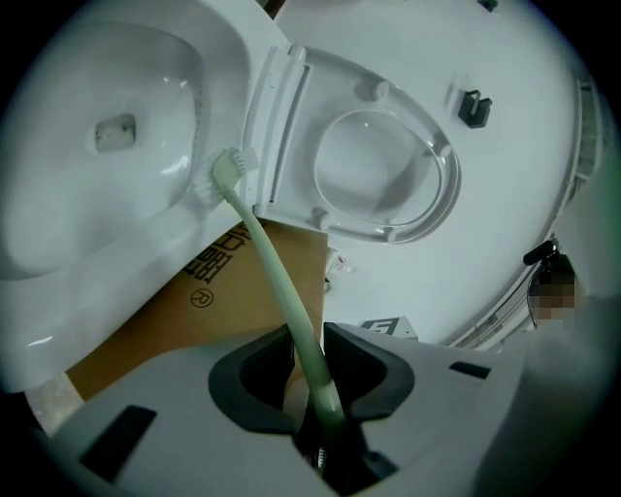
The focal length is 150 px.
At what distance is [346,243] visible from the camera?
2.092 ft

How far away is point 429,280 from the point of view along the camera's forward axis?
0.714 meters

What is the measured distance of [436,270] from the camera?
0.674 meters

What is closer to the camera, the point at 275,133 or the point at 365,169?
the point at 275,133

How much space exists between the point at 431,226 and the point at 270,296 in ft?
1.550

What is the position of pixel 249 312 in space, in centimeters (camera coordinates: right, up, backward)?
(-9.5, -9.6, -21.2)

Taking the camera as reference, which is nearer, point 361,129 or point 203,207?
point 203,207

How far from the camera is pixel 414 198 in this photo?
36.3 cm

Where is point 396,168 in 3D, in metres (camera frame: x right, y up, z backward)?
(0.226, 0.218, -0.323)

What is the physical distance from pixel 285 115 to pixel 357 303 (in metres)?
0.920

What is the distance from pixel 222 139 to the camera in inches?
7.12

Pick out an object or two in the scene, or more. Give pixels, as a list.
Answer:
- toilet bowl (58, 224)

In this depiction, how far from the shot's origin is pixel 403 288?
29.93 inches

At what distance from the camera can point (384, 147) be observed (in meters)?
0.288

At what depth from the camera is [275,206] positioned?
1.167 feet

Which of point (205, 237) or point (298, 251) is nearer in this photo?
point (205, 237)

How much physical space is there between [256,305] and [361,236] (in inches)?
12.53

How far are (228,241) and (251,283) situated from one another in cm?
12.2
